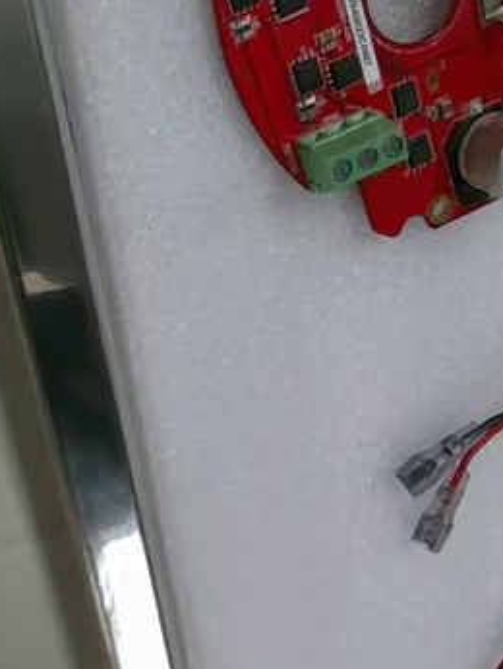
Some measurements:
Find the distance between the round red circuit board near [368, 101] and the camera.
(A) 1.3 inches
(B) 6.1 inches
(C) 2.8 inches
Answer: B
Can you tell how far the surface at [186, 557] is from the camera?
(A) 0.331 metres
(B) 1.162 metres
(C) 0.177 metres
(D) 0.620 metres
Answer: C
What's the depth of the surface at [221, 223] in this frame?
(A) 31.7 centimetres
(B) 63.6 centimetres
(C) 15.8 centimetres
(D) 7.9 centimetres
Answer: C
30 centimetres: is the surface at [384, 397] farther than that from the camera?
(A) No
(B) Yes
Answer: A
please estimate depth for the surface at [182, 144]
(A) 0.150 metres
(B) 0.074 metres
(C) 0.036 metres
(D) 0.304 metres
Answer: A
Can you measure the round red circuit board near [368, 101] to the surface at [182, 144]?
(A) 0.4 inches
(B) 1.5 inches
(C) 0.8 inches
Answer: B
